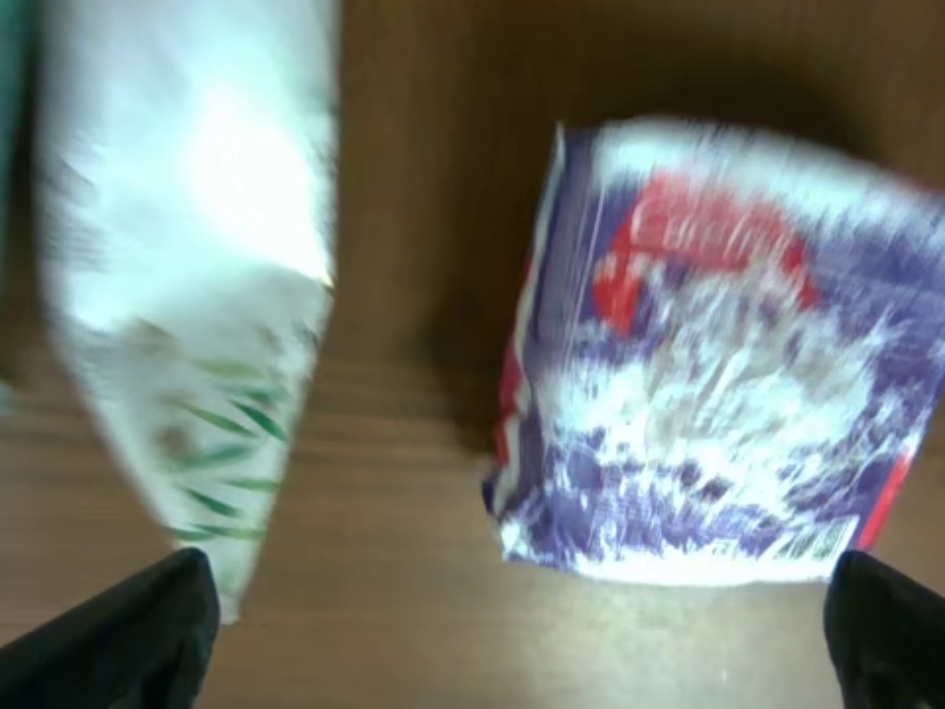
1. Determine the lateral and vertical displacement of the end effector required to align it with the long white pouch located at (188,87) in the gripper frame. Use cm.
The alignment correction needed for the long white pouch located at (188,87) in the gripper frame is 6.8 cm left and 6.6 cm up.
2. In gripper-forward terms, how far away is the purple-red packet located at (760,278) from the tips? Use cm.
About 7.1 cm, forward only.
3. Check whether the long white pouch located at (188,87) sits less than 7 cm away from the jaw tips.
nope
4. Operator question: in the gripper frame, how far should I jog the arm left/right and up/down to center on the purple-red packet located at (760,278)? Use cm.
The gripper should go 5.8 cm right and 2.5 cm up.
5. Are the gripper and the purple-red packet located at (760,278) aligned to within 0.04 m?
nope
